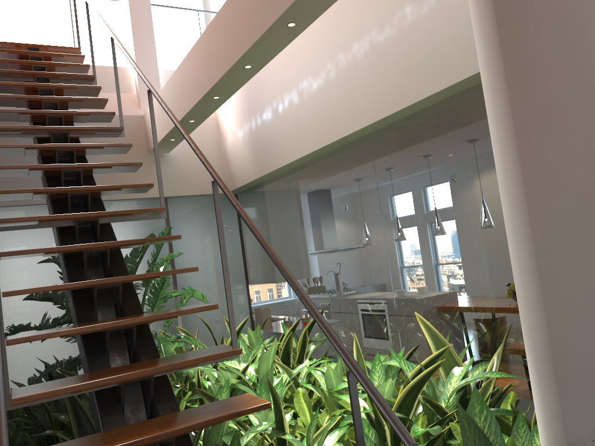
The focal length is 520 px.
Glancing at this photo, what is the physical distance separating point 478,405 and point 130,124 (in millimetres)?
4361

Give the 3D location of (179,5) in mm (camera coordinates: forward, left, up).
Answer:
(6922, 1588, 2923)

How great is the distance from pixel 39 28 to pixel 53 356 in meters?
3.90

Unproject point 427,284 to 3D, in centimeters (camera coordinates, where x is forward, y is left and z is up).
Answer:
(312, -79, -38)

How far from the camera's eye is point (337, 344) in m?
1.38

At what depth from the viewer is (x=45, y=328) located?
10.9 ft

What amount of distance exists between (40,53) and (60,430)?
3.05 meters

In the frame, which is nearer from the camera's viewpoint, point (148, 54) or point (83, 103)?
point (83, 103)

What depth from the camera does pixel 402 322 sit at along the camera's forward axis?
132 inches

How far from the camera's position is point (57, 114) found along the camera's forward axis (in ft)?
11.2

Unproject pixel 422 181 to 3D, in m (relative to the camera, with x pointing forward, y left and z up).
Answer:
(3.09, -0.75, 0.25)

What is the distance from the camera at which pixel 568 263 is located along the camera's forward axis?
1.32 metres

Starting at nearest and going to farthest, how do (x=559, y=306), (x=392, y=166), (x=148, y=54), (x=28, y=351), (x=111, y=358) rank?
(x=559, y=306) < (x=111, y=358) < (x=392, y=166) < (x=28, y=351) < (x=148, y=54)

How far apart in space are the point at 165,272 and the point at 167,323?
5.41 ft

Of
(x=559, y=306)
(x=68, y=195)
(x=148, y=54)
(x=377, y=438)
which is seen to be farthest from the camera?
(x=148, y=54)

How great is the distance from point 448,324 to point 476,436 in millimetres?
1636

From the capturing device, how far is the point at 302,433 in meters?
2.53

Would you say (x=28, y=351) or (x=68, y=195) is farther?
(x=28, y=351)

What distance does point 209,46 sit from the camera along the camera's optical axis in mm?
3432

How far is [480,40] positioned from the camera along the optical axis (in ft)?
4.92

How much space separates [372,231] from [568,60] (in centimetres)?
228

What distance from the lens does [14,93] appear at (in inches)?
150
